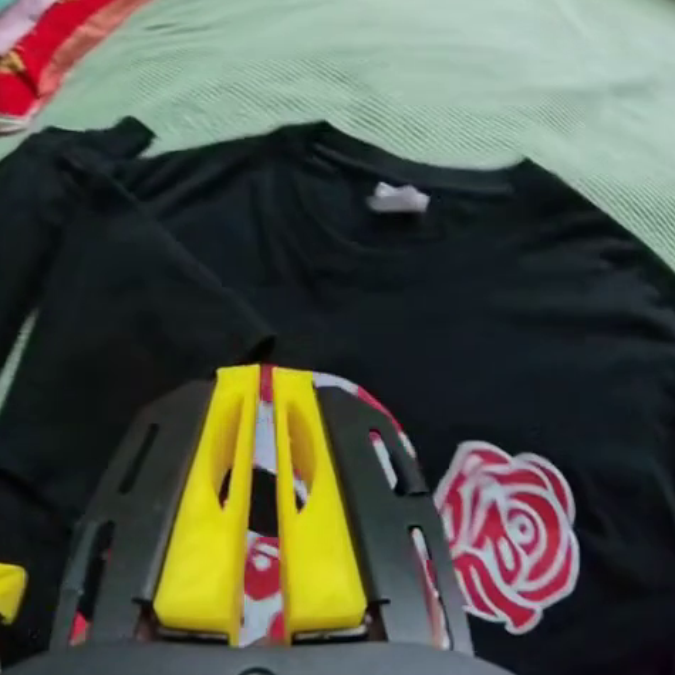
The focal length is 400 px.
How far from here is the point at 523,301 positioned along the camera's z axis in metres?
0.232

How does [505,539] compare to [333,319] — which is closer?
[505,539]

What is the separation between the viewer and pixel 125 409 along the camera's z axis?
22.0cm

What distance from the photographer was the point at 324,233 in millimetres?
256

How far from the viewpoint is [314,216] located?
260 millimetres

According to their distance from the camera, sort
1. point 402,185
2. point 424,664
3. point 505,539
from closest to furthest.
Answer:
point 424,664 < point 505,539 < point 402,185

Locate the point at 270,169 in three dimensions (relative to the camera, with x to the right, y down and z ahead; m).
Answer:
(-0.045, -0.122, 0.275)

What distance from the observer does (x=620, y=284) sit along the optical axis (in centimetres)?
23.0

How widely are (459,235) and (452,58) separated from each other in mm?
235

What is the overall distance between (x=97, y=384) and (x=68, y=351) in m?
0.036

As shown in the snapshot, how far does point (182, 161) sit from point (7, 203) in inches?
7.38

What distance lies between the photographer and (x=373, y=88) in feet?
1.059

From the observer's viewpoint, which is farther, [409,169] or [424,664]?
[409,169]

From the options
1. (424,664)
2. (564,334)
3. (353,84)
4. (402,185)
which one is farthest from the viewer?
(353,84)

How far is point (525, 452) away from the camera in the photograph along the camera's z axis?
0.198 meters

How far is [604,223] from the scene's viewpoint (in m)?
0.243

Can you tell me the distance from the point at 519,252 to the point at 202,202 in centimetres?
21.9

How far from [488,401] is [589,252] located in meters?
0.131

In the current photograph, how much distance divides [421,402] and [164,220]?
21.6cm

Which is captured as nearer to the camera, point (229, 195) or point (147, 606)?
point (147, 606)

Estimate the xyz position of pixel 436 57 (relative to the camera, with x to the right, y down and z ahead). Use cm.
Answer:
(10.8, -27.8, 34.5)

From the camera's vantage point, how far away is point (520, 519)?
0.186 metres

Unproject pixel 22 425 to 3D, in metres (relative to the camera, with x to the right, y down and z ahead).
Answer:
(-0.221, 0.057, 0.217)
